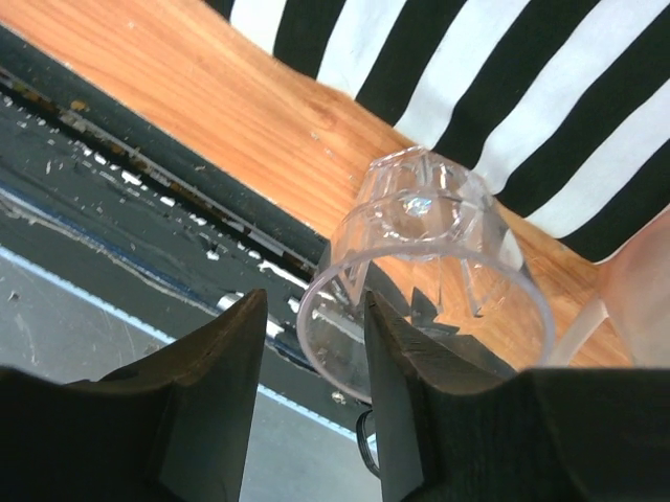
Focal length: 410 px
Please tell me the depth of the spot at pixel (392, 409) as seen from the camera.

approximately 7.6 cm

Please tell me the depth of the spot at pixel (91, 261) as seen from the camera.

approximately 27.1 cm

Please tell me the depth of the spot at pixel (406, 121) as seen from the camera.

approximately 16.5 cm

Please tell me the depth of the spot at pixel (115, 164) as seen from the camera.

approximately 22.6 cm

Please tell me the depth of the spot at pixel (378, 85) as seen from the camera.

approximately 15.7 cm

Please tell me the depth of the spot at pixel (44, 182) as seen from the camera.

approximately 24.0 cm

